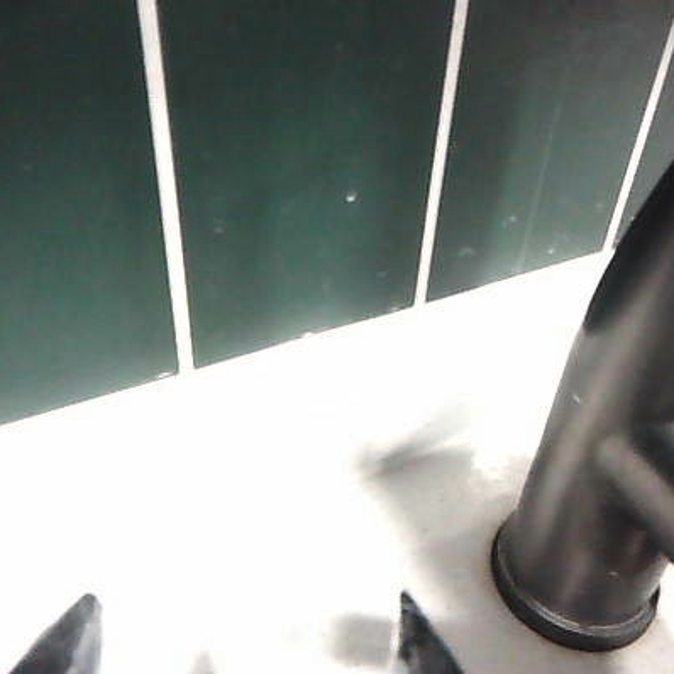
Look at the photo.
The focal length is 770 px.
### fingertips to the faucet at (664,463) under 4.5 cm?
No.

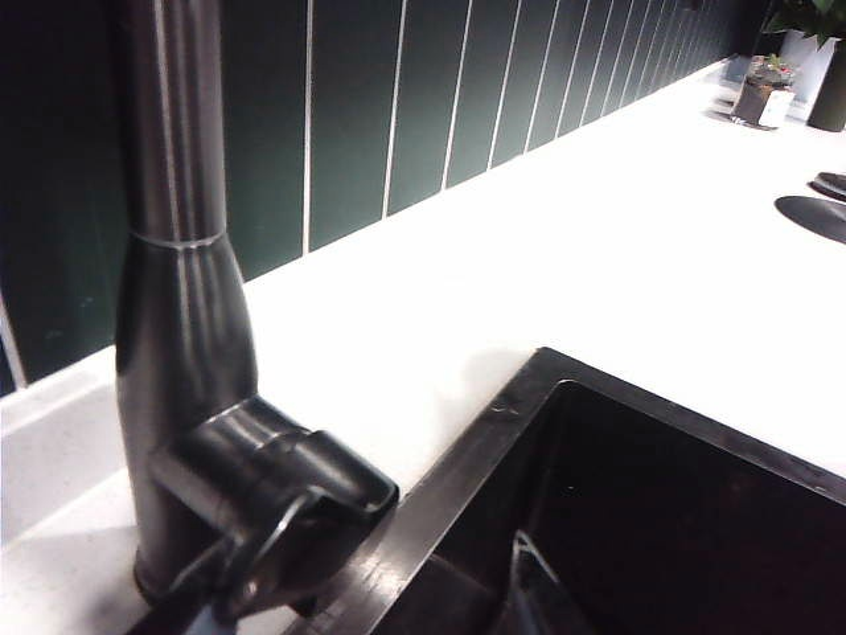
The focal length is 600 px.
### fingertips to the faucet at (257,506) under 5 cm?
No.

